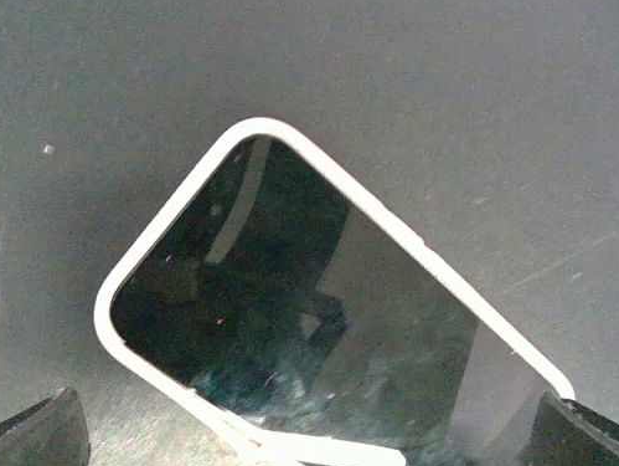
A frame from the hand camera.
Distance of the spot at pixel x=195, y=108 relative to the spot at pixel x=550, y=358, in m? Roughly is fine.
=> 0.15 m
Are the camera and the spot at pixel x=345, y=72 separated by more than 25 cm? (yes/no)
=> no
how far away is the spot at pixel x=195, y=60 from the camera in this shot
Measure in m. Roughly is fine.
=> 0.14 m
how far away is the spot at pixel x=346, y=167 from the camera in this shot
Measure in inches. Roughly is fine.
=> 6 in
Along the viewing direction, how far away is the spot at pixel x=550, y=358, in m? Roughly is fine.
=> 0.18 m
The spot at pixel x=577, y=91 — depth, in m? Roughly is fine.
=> 0.18 m
